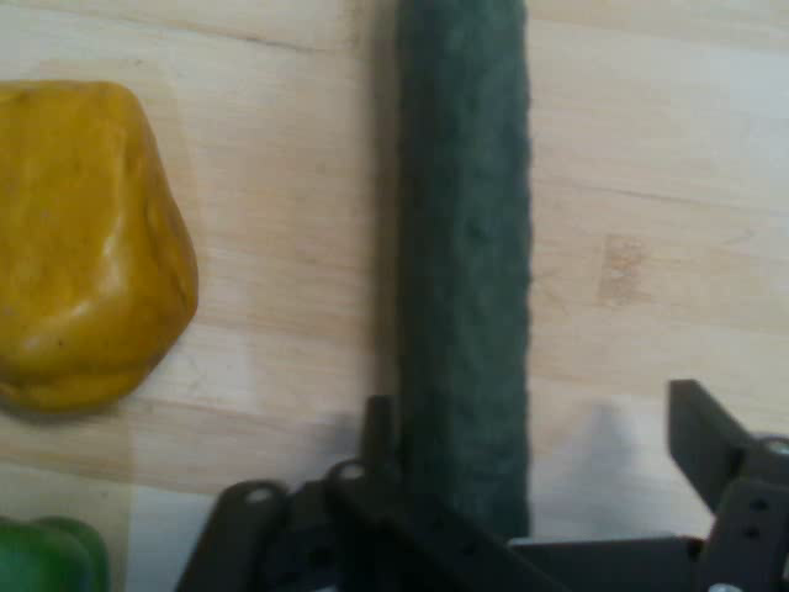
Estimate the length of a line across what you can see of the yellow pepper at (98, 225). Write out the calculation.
Real span ≈ 8.7 cm
Opposite edges: (98, 82), (98, 410)
Apparent span = 410 - 82 = 328 px
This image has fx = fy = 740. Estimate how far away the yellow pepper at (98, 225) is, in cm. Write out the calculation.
Distance from the camera = focal length · real span / apparent span = 740 · 8.7 / 328 = 19.6 cm
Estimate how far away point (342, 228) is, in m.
0.232
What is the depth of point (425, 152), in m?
0.197
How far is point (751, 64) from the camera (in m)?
0.250
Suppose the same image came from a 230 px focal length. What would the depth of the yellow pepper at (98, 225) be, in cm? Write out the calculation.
Distance from the camera = focal length · real span / apparent span = 230 · 8.7 / 328 = 6.1 cm
